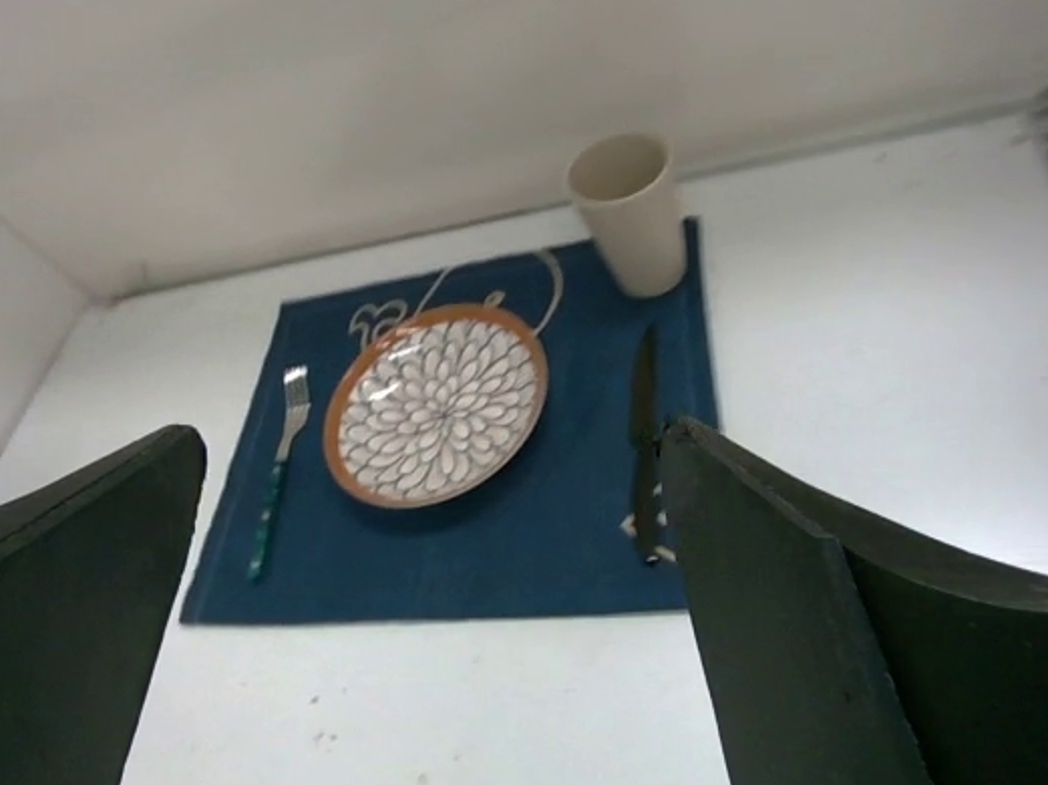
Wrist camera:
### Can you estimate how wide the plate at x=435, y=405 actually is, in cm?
20.6 centimeters

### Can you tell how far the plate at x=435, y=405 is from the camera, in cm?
70.8 centimeters

